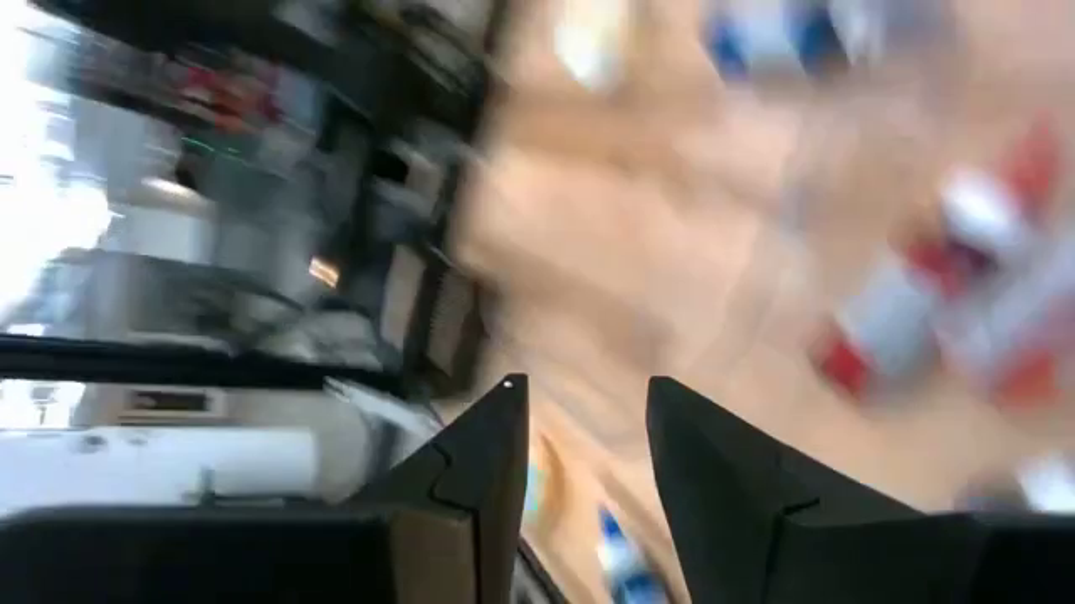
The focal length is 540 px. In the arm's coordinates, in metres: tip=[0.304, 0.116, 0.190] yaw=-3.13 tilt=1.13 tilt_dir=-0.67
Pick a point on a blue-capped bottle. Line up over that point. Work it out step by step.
Blue-capped bottle: at (613, 554)
Spot straight below the gripper: (1008, 419)
Gap right in the image ≈ -0.207 m
Gap up in the image ≈ -0.079 m
Image right, in the arm's axes = (cos(yaw), sin(yaw)) = (cos(-3.13), sin(-3.13)) = (-1.000, -0.012)
Image up, in the arm's axes = (-sin(yaw), cos(yaw)) = (0.012, -1.000)
Move = gap right * image right + gap up * image up = -0.207 * (-1.000, -0.012) + (-0.079) * (0.012, -1.000) = (0.206, 0.081) m
Goal = tip + move = (0.304, 0.116) + (0.206, 0.081) = (0.510, 0.197) m
Distance to move = sqrt(0.206^2 + 0.081^2) = 0.221 m
Lined up before the move (within 0.02 m)? 0.221 >= 0.02, so no
